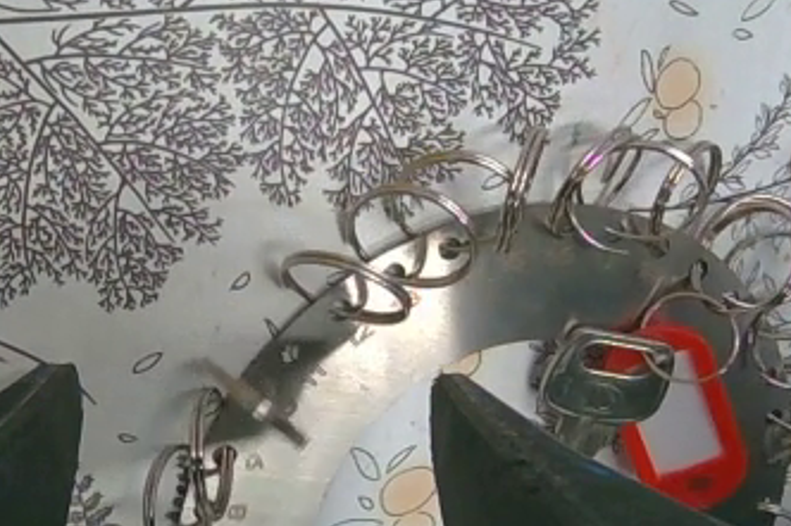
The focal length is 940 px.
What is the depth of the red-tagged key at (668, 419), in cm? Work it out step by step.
True size: about 2.5 cm
Endpoints: (619, 436), (728, 400)
Apparent size = sqrt((728 - 619)^2 + (436 - 400)^2) = 115 px
Distance = focal length * true size / apparent size = 940 * 2.5 / 115 = 20.4 cm
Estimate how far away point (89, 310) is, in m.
0.15
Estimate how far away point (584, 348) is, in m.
0.18
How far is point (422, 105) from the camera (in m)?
0.16
